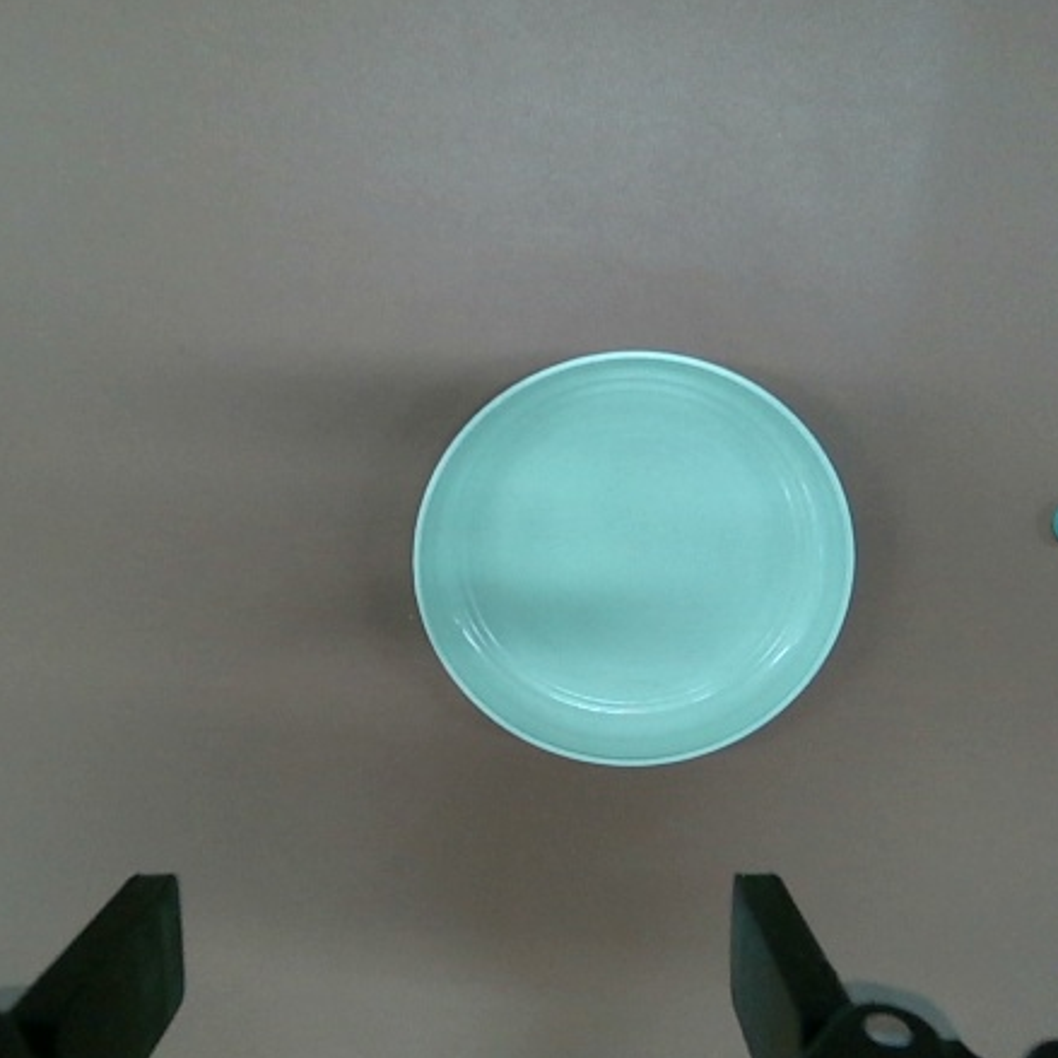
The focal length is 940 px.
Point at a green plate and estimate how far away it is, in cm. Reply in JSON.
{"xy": [637, 531], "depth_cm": 43.8}
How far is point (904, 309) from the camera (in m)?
0.406
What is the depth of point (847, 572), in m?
0.414
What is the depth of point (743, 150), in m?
0.390
